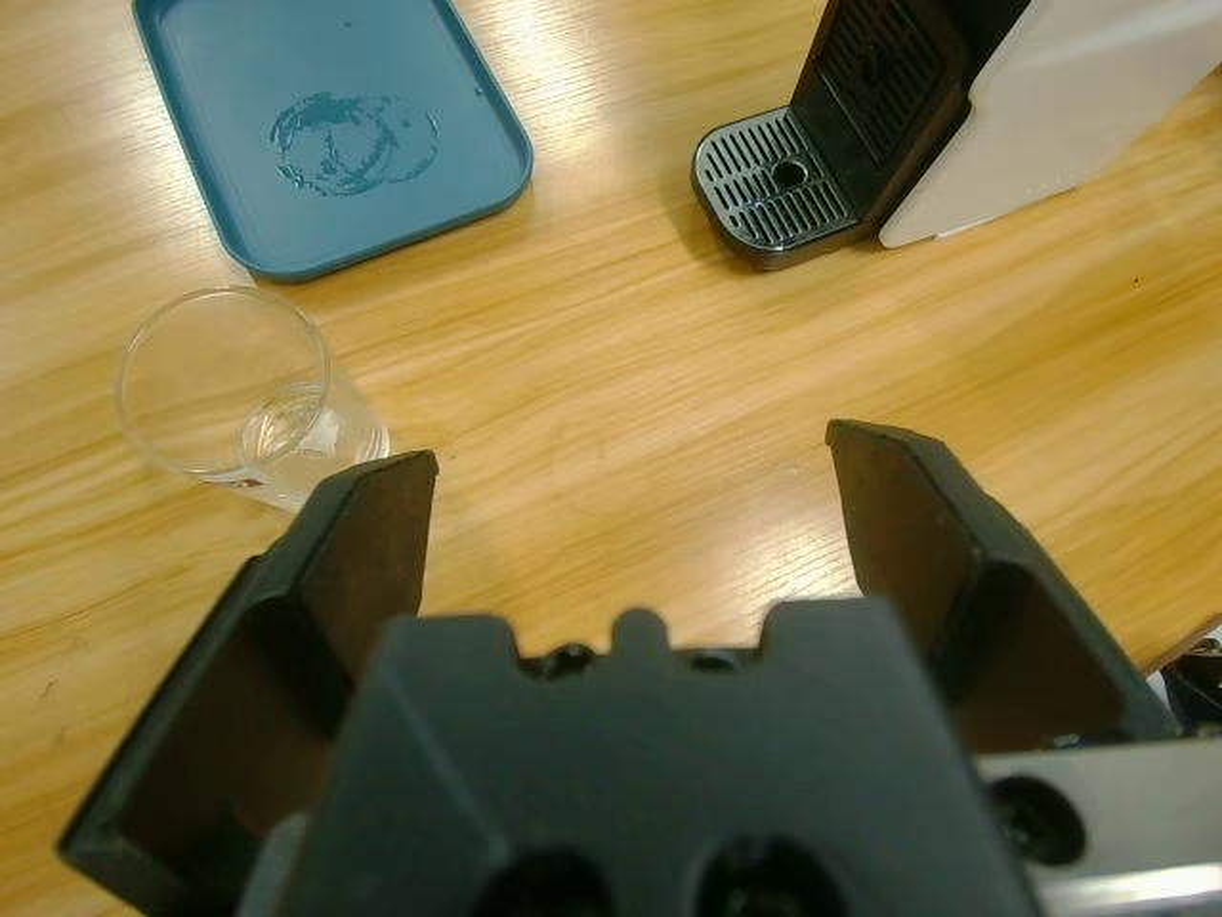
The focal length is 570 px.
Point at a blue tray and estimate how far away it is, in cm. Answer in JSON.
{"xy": [323, 125], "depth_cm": 31.6}
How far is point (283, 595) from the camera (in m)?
0.074
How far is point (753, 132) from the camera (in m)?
0.319
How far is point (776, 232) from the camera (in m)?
0.307
